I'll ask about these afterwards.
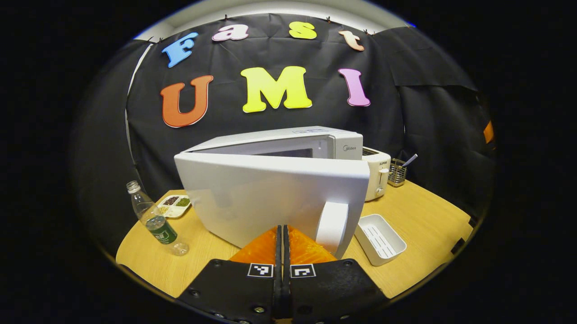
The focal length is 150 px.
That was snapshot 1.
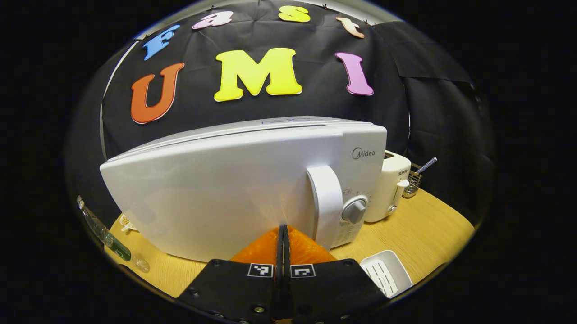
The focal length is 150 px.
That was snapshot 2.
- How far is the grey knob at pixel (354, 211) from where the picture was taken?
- Approximately 14.2 cm.
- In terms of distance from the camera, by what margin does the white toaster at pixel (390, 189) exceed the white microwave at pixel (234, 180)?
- Approximately 10.4 cm.
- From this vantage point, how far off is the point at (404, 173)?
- Approximately 20.4 cm.
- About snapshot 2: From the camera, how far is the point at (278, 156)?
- Approximately 10.5 cm.
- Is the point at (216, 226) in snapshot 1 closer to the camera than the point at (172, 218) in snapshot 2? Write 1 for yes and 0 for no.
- 0
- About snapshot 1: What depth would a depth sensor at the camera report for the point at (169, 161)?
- Approximately 53.9 cm.
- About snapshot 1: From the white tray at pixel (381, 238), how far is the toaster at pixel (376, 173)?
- Approximately 19.7 cm.
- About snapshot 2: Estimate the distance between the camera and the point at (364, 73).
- Approximately 49.9 cm.
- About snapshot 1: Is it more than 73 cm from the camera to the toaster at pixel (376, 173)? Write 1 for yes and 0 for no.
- 0
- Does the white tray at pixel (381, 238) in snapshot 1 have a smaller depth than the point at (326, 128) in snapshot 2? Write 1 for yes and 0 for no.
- 0
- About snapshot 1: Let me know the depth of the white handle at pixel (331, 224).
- Approximately 10.0 cm.
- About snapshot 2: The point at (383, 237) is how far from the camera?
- Approximately 20.0 cm.
